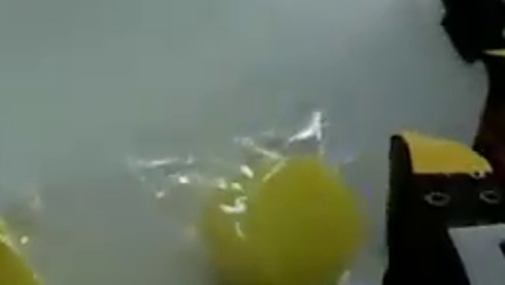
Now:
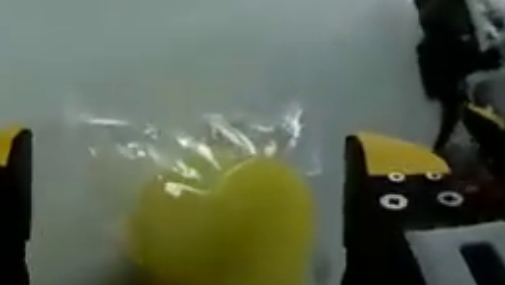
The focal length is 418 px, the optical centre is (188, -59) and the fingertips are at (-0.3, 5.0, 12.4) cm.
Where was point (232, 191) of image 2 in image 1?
[271, 194]
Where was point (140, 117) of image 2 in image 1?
[183, 152]
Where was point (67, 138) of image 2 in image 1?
[132, 183]
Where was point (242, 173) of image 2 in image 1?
[277, 177]
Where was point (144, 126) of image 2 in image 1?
[186, 158]
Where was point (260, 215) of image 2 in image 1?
[295, 204]
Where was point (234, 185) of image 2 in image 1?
[272, 188]
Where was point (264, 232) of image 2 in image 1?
[302, 217]
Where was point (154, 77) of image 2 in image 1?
[188, 119]
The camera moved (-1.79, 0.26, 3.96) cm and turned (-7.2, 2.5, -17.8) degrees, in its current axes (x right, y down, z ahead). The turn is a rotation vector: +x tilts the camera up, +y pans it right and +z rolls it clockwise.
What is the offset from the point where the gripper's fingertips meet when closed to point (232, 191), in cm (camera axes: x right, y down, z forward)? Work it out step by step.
Same point in image 1: (271, 194)
Lens distortion: too large to triangulate
Estimated depth: about 14.4 cm
Right of the camera: about 1.8 cm
Down from the camera: about 9.9 cm
Offset = (right, down, depth) - fingertips = (1.8, 9.9, 14.4) - (-0.3, 5.0, 12.4) = (2.1, 4.9, 2.0) cm
Is that point where the fingertips would close? no
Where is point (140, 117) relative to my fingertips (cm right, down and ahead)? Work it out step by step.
Same point in image 1: (183, 152)
Lens distortion: too large to triangulate
Estimated depth: about 16.6 cm
Right of the camera: about -2.1 cm
Down from the camera: about 7.5 cm
Offset = (right, down, depth) - fingertips = (-2.1, 7.5, 16.6) - (-0.3, 5.0, 12.4) = (-1.8, 2.5, 4.2) cm
Is that point where the fingertips would close? no
